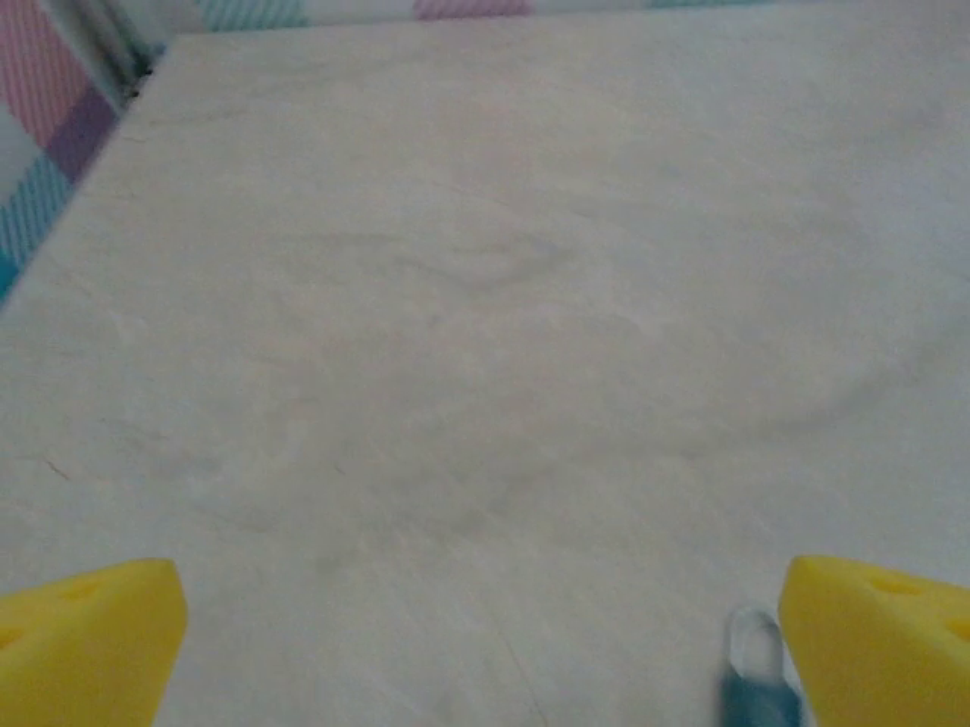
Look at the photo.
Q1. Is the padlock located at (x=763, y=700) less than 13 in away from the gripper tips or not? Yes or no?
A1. Yes.

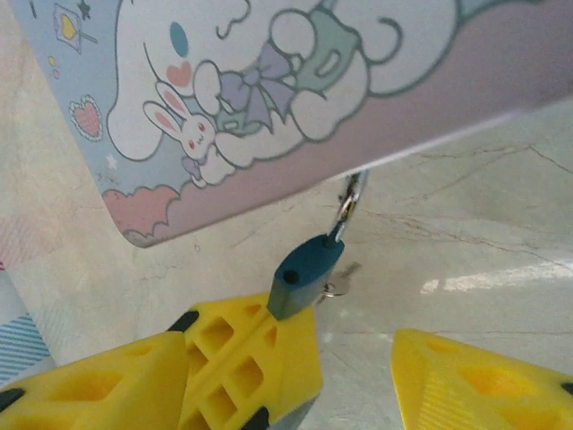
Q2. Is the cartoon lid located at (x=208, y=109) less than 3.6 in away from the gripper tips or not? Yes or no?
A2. Yes.

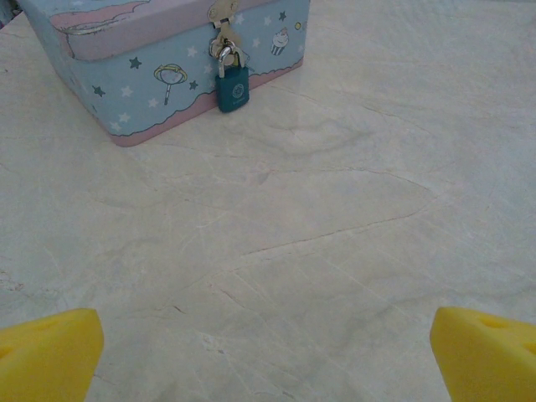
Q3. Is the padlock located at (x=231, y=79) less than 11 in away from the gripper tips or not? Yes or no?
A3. Yes.

